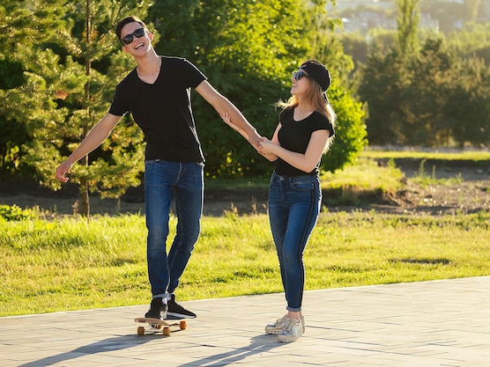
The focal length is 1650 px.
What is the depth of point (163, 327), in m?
10.857
